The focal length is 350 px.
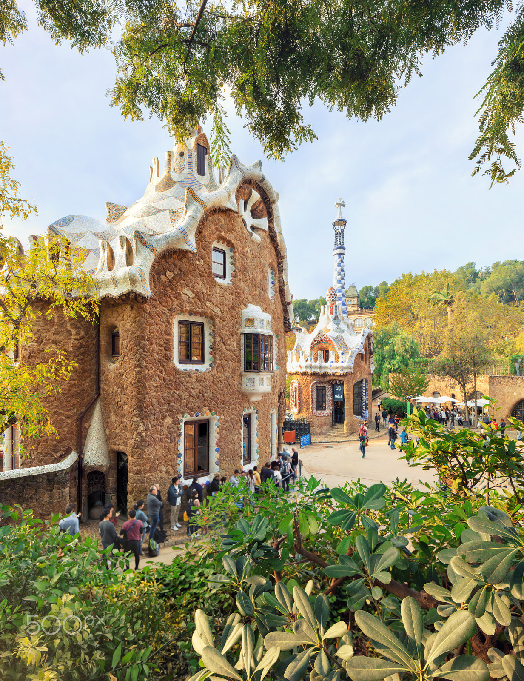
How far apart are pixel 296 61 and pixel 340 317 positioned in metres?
19.8

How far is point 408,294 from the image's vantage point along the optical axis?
3581cm

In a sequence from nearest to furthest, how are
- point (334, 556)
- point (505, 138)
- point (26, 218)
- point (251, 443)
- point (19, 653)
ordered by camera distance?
point (19, 653) → point (334, 556) → point (505, 138) → point (26, 218) → point (251, 443)

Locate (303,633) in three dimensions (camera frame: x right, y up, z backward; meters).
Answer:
(0.14, -0.98, -1.17)

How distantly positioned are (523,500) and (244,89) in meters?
4.51

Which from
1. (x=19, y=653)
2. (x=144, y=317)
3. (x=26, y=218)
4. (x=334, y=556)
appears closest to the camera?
(x=19, y=653)

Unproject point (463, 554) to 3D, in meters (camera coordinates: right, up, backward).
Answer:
(0.71, -0.75, -1.22)

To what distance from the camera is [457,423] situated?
77.5 feet

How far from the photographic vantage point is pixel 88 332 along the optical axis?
889 cm

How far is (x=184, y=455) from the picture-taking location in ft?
28.8

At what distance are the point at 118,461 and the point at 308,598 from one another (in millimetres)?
8408

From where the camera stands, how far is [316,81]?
3.51 metres

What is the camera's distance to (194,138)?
10.9 m

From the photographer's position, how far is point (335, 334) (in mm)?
21578

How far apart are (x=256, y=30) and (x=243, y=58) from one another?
0.30 meters

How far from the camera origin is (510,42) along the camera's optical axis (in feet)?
8.95

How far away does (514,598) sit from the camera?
1261mm

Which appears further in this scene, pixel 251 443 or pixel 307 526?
pixel 251 443

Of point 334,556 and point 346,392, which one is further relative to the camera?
point 346,392

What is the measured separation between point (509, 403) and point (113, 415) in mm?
24222

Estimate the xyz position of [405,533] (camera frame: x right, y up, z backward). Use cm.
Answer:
(76, -102, -185)

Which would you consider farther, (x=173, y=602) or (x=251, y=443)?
(x=251, y=443)

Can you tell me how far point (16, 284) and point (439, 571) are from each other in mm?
7758
